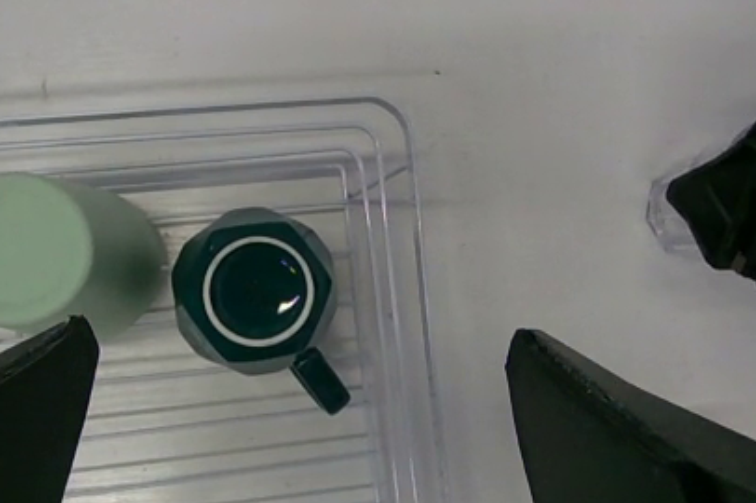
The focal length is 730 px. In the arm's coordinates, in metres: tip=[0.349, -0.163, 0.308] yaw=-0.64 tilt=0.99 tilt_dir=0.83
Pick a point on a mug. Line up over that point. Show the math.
Mug: pixel (254, 276)
Where the gripper would land: (259, 334)
Gap right in the picture ≈ -0.003 m
Gap up in the picture ≈ 0.024 m
Picture right, in the arm's axes = (cos(yaw), sin(yaw)) = (cos(-0.64), sin(-0.64)) = (0.802, -0.597)
Picture up, in the arm's axes = (-sin(yaw), cos(yaw)) = (0.597, 0.802)
Move = gap right · picture right + gap up · picture up = -0.003 · (0.802, -0.597) + 0.024 · (0.597, 0.802) = (0.012, 0.021) m
New position = tip + move = (0.349, -0.163) + (0.012, 0.021) = (0.361, -0.142) m
Length of the move = √(0.012² + 0.021²) = 0.024 m
Lined up to begin with (within 0.02 m)? 0.024 ≥ 0.02, so no
